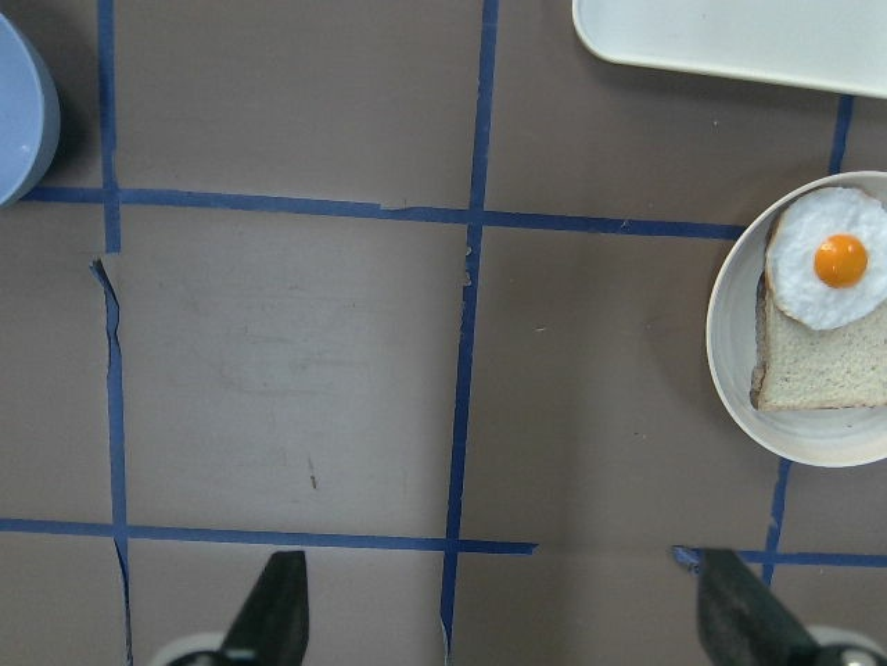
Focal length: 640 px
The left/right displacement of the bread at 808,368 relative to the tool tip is 23.2 centimeters to the right.
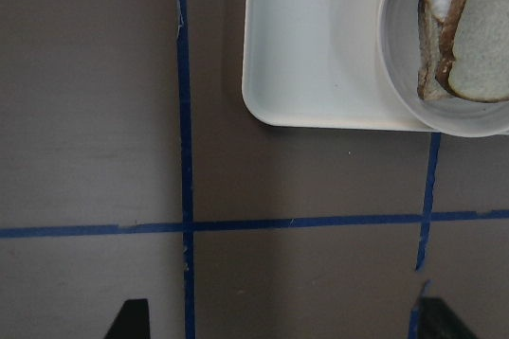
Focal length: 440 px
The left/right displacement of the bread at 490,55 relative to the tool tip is 19.1 centimeters to the right.
